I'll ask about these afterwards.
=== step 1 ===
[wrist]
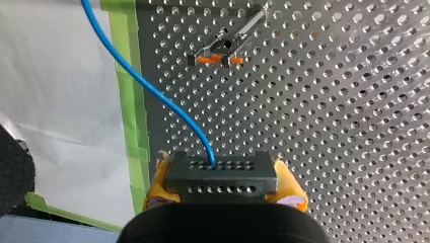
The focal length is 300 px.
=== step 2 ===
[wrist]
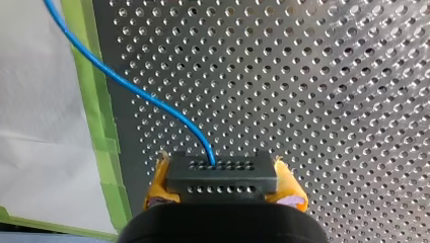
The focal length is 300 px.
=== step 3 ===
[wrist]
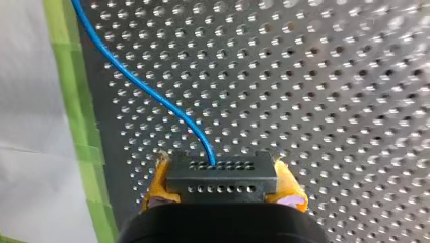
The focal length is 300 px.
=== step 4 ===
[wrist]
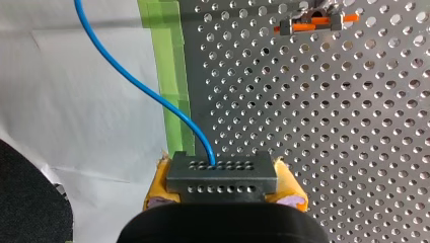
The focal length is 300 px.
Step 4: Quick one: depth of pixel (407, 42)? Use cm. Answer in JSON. {"estimate_cm": 28.0}
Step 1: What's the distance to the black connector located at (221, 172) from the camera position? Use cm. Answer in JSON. {"estimate_cm": 11.6}
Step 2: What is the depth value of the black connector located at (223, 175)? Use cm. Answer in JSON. {"estimate_cm": 11.4}
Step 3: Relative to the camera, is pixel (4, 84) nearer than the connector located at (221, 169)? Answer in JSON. {"estimate": false}
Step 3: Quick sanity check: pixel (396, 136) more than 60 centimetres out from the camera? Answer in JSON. {"estimate": false}
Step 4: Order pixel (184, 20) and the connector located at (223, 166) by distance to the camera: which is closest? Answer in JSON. {"estimate": "connector located at (223, 166)"}
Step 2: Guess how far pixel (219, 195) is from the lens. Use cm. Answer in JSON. {"estimate_cm": 11.5}
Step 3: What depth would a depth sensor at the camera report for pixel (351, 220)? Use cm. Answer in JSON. {"estimate_cm": 32.0}
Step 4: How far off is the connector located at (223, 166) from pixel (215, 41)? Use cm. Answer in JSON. {"estimate_cm": 24.7}
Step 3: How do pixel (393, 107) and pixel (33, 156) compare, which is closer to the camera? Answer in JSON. {"estimate": "pixel (393, 107)"}
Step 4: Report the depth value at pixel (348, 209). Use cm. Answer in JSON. {"estimate_cm": 37.2}
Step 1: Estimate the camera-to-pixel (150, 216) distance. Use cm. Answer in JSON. {"estimate_cm": 8.3}
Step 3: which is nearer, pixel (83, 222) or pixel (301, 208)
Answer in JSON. {"estimate": "pixel (301, 208)"}
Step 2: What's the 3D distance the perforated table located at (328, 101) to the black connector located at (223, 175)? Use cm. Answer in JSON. {"estimate_cm": 26.5}
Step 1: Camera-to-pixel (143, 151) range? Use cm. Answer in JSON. {"estimate_cm": 49.7}
